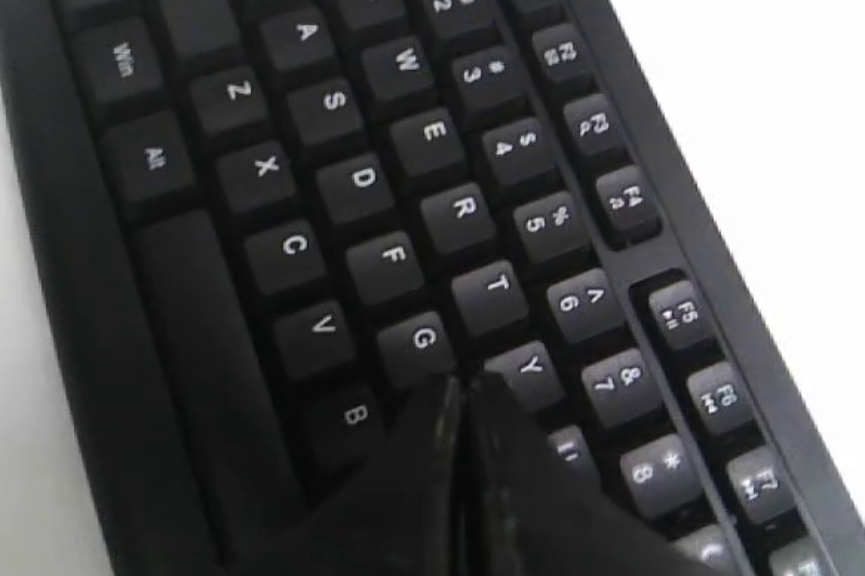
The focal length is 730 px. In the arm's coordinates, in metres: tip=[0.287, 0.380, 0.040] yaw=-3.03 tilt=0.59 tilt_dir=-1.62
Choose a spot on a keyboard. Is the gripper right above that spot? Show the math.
Keyboard: pixel (336, 169)
Spot straight below the gripper: (441, 458)
Gap right in the picture ≈ -0.024 m
Gap up in the picture ≈ 0.060 m
Picture right, in the arm's axes = (cos(yaw), sin(yaw)) = (cos(-3.03), sin(-3.03)) = (-0.994, -0.111)
Picture up, in the arm's axes = (-sin(yaw), cos(yaw)) = (0.111, -0.994)
Move = gap right × picture right + gap up × picture up = -0.024 × (-0.994, -0.111) + 0.060 × (0.111, -0.994) = (0.031, -0.057) m
Target = tip + move = (0.287, 0.380) + (0.031, -0.057) = (0.318, 0.323) m
Distance to move = √(0.031² + (-0.057)²) = 0.065 m
Lined up (within 0.02 m)? 0.065 ≥ 0.02, so no
